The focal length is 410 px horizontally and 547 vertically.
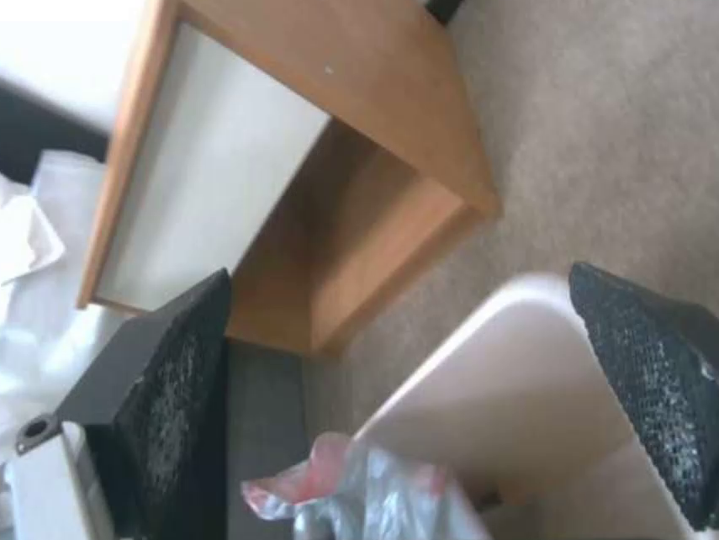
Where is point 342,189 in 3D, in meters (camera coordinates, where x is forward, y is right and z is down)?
(0.787, -0.033, -0.115)

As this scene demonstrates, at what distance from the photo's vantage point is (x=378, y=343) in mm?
728

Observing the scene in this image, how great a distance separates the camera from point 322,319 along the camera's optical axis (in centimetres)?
76.0

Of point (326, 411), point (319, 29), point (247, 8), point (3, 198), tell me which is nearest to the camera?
point (247, 8)

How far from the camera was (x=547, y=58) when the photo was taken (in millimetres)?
555

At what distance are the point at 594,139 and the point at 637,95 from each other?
0.054 meters

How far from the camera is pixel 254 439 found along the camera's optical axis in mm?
780

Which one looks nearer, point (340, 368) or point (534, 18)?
point (534, 18)

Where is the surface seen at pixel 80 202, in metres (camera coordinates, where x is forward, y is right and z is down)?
(0.694, -0.474, -0.086)

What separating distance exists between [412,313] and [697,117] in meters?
0.409

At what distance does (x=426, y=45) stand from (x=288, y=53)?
31.8 centimetres

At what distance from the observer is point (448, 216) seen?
0.559 meters

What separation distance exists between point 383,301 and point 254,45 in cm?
41.7

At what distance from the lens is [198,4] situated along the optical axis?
1.082 ft

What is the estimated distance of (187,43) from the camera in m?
0.343

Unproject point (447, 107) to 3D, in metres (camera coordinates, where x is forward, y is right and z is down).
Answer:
(0.585, 0.127, -0.175)

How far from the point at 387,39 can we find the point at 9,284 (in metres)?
0.600

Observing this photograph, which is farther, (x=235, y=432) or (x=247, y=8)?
(x=235, y=432)

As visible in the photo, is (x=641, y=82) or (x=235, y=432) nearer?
(x=641, y=82)

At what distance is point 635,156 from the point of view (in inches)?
17.52

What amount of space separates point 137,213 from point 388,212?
1.181ft

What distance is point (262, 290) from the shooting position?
750 mm

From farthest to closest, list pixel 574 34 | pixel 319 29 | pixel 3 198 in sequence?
pixel 3 198
pixel 574 34
pixel 319 29
